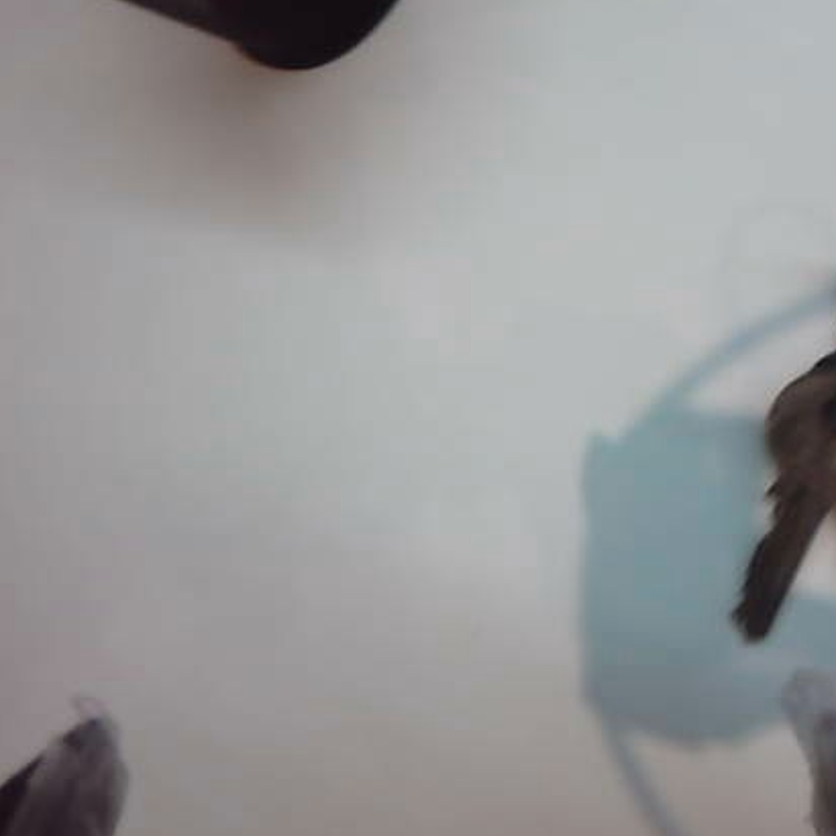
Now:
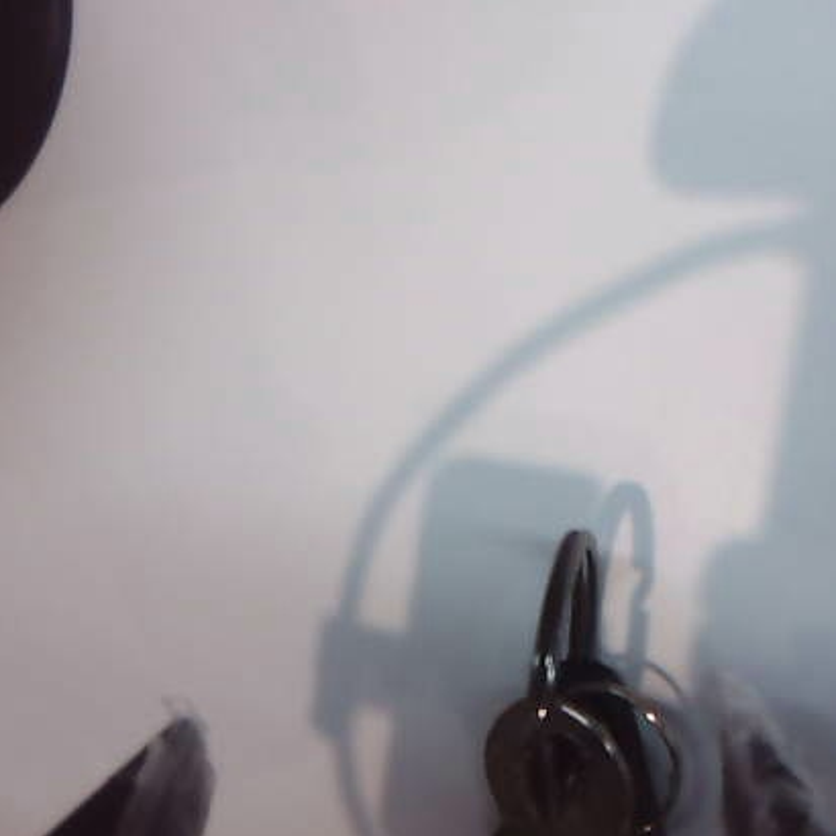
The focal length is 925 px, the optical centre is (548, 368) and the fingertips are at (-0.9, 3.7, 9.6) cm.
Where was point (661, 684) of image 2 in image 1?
out of view
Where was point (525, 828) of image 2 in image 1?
[804, 470]
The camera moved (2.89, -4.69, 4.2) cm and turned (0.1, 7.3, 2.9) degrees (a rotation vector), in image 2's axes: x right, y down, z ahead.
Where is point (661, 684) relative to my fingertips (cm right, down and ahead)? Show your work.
Match in image 1: out of view, so can't triangulate
Depth ≈ 13.3 cm
Right of the camera = (x - centre x) * depth / focal length = (661 - 548) * 13.3 / 925 = 1.6 cm
Down from the camera = (y - centre y) * depth / focal length = (684 - 368) * 13.3 / 925 = 4.5 cm
From the fingertips = (right, down, depth) - fingertips = (1.6, 4.5, 13.3) - (-0.9, 3.7, 9.6) = (2.5, 0.8, 3.7) cm
Between the fingers? no
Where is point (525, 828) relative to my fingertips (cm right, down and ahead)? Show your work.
Match in image 1: (804, 470)
Lens distortion: small
With the camera's turn undone = (804, 470) rotated by (-0.1, -7.3, -2.9) degrees = (686, 459)
Parallax in y = 459 - 828 = -369 px
Pixels from centre = 459 - 368 = 91 px
Depth = (focal length * move down - pixels from centre * move ahead) / parallax = (925 * (-4.69) - 91 * 4.2) / (-369) = (-4338.25 - 382.2) / (-369) = -4720.45 / (-369) = 12.8 cm
Right of the camera = (x - centre x) * depth / focal length = (525 - 548) * 12.8 / 925 = -0.3 cm
Down from the camera = (y - centre y) * depth / focal length = (828 - 368) * 12.8 / 925 = 6.4 cm
From the fingertips = (right, down, depth) - fingertips = (-0.3, 6.4, 12.8) - (-0.9, 3.7, 9.6) = (0.6, 2.7, 3.2) cm
Between the fingers? no
